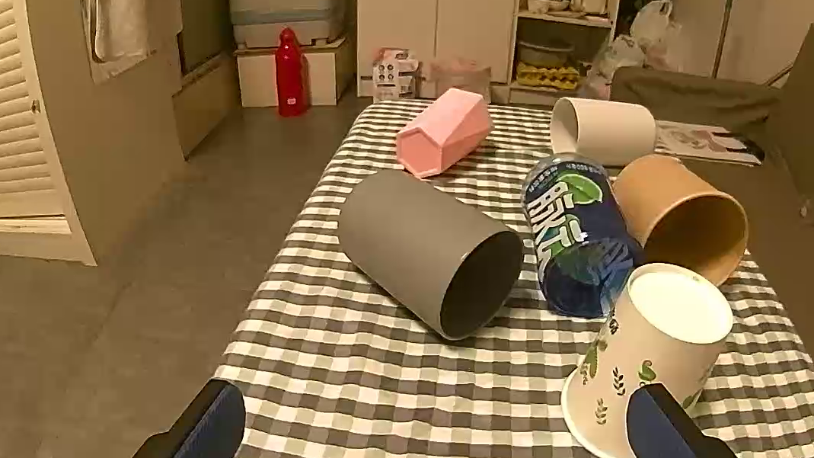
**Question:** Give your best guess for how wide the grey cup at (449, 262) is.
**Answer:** 6.4 cm.

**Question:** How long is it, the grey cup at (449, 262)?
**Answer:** 11.5 cm.

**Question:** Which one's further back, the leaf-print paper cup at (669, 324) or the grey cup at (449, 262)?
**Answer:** The grey cup.

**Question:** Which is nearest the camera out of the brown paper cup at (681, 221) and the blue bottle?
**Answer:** The blue bottle.

